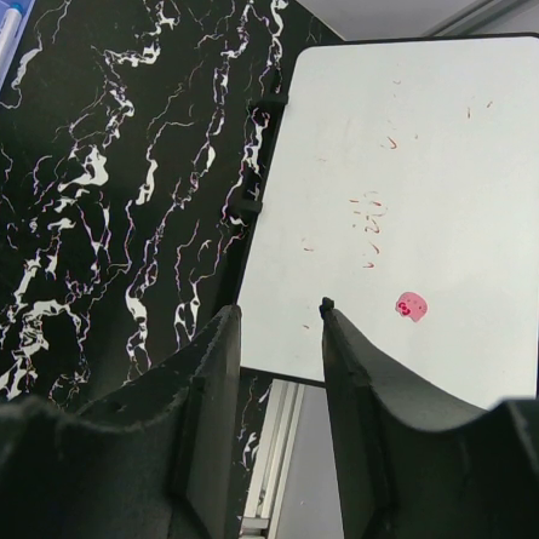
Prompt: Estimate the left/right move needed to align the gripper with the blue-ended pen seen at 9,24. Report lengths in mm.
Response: I need to move sideways to line up with the blue-ended pen seen at 9,24, and the move is 243 mm left.

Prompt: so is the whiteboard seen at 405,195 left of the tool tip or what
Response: No.

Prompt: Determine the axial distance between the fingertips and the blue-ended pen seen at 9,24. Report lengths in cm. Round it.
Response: Depth-wise, along the approach, the blue-ended pen seen at 9,24 lies in front of the fingers by 35 cm.

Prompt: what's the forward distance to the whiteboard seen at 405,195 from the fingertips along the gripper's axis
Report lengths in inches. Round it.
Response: The remaining forward travel before the fingers are even with the whiteboard seen at 405,195 is 11 in.

